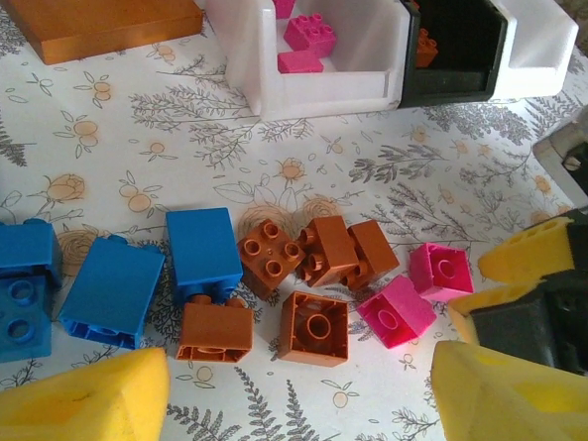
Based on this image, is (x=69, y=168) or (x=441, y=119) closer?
(x=69, y=168)

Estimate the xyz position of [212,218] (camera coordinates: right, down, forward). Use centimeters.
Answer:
(-4.2, -0.1, 19.7)

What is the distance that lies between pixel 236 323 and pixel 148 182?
108mm

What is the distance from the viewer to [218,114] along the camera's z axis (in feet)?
0.91

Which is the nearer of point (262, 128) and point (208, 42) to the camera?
point (262, 128)

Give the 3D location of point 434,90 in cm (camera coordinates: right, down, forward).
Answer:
(11.8, -10.9, 32.4)

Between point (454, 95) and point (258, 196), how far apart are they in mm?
205

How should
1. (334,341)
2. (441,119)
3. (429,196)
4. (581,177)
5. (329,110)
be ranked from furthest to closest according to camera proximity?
(441,119) → (429,196) → (329,110) → (334,341) → (581,177)

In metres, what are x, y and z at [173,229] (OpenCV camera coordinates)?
(-0.059, 0.004, 0.187)

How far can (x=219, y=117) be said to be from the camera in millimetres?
276

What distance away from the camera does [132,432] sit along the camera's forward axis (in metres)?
0.07

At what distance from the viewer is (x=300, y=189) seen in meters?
0.27

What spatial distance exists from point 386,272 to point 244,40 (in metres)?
0.17

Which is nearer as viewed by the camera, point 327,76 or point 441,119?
point 327,76

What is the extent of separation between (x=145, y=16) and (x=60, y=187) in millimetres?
146

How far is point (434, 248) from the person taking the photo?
253 millimetres

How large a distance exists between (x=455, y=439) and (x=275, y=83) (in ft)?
0.71

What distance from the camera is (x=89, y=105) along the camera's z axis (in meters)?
0.24

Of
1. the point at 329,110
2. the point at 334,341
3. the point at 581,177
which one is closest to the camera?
the point at 581,177

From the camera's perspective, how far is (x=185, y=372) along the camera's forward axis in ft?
0.61

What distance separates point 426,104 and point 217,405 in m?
0.28

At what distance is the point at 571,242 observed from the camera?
0.23 m

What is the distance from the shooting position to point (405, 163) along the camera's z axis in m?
0.32
